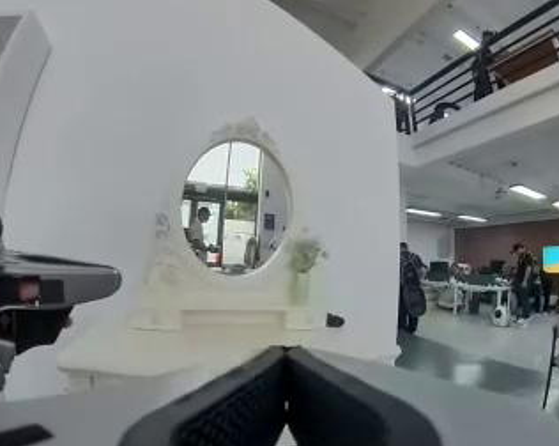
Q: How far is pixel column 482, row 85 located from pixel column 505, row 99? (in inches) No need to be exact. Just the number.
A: 26
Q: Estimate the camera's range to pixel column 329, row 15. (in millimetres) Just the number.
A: 4747
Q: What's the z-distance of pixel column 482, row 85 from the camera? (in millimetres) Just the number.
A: 2659
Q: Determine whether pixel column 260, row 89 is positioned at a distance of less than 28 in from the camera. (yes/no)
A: no
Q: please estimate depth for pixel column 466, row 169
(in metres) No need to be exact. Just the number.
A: 3.93
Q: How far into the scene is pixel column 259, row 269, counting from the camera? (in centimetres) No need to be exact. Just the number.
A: 108
